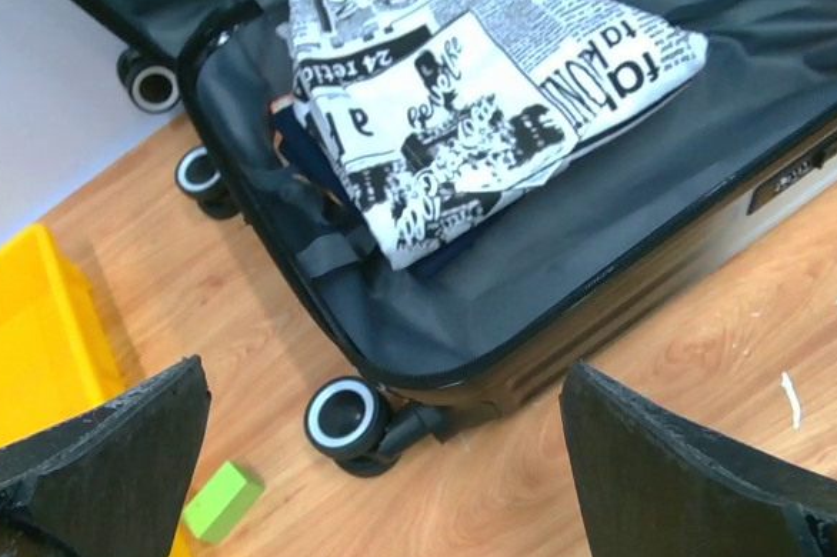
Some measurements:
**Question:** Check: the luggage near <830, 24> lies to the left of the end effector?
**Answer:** no

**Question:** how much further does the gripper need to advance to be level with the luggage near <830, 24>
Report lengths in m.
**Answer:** approximately 0.309 metres

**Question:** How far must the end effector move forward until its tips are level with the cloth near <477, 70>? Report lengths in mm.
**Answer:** approximately 304 millimetres

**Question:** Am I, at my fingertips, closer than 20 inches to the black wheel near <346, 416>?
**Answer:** yes

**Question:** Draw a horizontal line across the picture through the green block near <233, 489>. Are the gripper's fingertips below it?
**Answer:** no

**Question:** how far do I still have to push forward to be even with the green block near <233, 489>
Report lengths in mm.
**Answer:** approximately 84 millimetres

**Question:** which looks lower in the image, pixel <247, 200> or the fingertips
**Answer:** the fingertips

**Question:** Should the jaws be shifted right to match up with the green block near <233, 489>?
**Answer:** no

